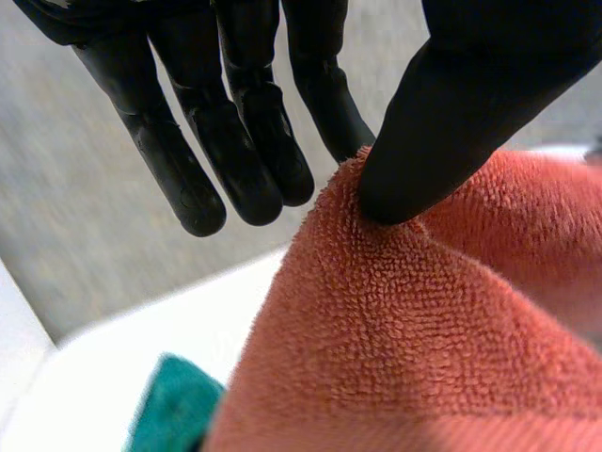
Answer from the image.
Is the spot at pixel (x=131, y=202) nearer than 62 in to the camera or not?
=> yes
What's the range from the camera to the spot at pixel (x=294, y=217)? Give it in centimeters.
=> 79.4 cm
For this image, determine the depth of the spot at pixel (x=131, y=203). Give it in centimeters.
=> 67.0 cm
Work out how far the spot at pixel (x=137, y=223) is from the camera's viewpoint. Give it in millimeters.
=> 681 mm
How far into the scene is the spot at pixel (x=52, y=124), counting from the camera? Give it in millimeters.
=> 608 mm
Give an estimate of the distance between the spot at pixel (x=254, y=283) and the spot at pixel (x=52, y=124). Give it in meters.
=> 0.434 m
